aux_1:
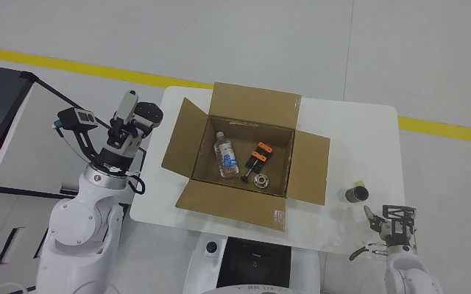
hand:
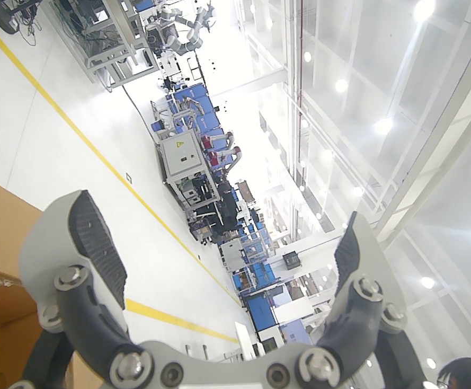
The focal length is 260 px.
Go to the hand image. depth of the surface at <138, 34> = 3.27m
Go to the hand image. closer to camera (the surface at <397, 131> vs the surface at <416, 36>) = the surface at <416, 36>
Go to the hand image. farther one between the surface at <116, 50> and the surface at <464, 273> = the surface at <464, 273>
